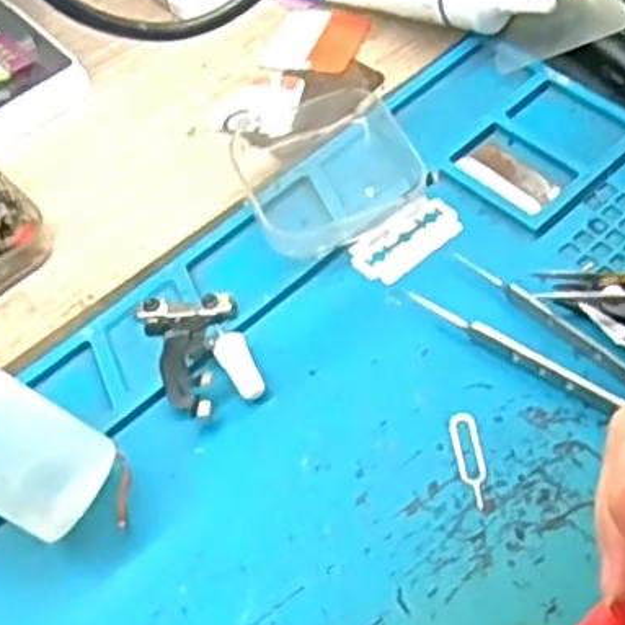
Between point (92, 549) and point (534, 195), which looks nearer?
point (92, 549)

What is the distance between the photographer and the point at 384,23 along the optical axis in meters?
0.44

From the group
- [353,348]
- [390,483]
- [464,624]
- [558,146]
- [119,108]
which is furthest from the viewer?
[119,108]

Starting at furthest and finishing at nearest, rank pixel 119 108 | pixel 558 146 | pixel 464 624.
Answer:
pixel 119 108 → pixel 558 146 → pixel 464 624

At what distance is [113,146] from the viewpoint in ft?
1.36

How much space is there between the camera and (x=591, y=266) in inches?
13.55

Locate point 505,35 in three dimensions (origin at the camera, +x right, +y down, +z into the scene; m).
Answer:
(0.080, -0.115, 0.412)

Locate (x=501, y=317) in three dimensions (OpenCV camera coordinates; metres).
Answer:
(0.064, 0.002, 0.333)

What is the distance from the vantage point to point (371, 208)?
0.37 meters

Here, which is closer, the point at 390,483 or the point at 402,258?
the point at 390,483

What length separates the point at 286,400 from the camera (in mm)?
329

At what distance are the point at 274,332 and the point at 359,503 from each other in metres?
0.07

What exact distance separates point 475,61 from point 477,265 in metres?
0.11

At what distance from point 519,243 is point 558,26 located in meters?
0.11

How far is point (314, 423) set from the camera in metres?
0.32

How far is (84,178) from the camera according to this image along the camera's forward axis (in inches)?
15.94

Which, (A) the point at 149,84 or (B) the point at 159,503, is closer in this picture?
(B) the point at 159,503

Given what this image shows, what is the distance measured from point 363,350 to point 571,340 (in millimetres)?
70

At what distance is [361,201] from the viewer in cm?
37.1

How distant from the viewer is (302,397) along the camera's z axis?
0.33 meters

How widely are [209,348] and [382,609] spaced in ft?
0.35

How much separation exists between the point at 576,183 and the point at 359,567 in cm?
16.7

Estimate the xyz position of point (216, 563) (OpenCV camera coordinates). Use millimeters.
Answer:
(-29, 76, 298)
